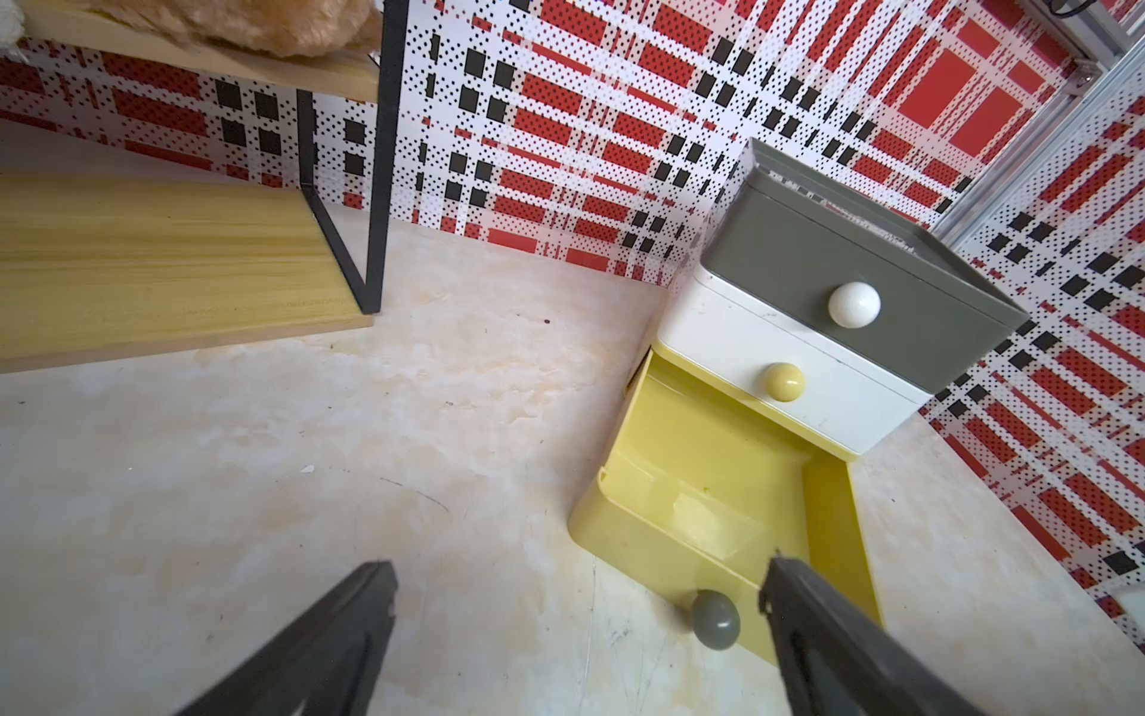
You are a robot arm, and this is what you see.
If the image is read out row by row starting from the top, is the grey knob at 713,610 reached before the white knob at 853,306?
no
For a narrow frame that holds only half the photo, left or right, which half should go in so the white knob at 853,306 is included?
right
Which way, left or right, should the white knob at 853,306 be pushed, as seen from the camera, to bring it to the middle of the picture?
left
